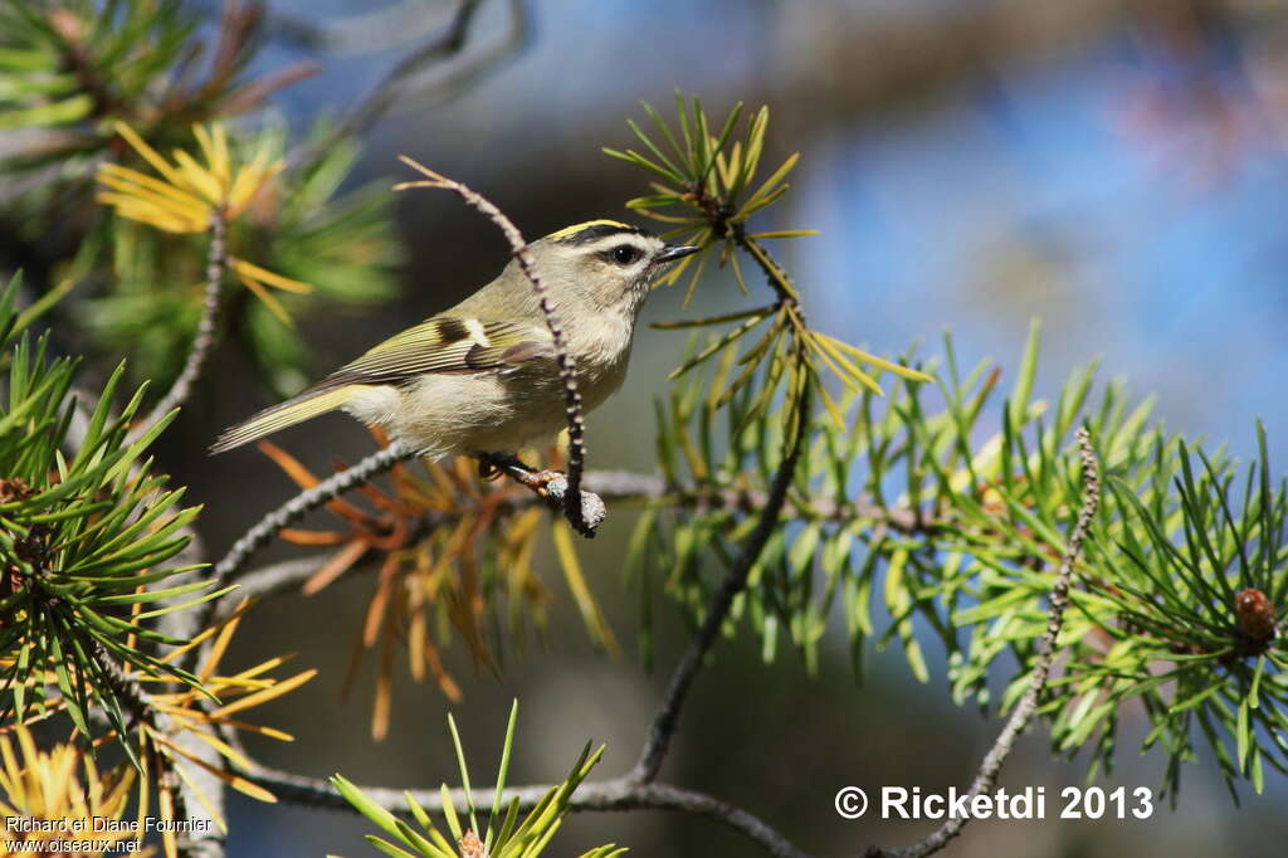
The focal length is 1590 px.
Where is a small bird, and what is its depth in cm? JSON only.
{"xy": [497, 352], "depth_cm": 31.7}
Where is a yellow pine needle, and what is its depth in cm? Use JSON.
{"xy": [582, 589], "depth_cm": 29.6}
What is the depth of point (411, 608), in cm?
29.1
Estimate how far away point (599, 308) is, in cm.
33.0
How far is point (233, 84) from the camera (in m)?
0.327
